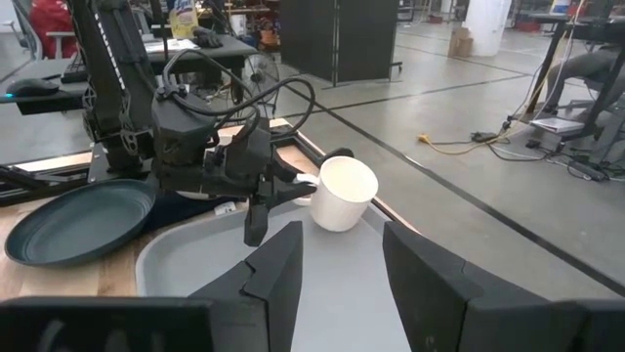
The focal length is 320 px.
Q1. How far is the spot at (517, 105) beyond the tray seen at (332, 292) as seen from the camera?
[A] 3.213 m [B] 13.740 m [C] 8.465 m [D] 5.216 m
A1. A

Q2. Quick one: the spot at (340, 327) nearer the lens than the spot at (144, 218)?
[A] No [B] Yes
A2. B

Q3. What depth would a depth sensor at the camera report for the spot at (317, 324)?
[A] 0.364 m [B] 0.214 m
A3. A

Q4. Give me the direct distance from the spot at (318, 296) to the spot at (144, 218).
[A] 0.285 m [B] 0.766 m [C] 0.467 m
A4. A

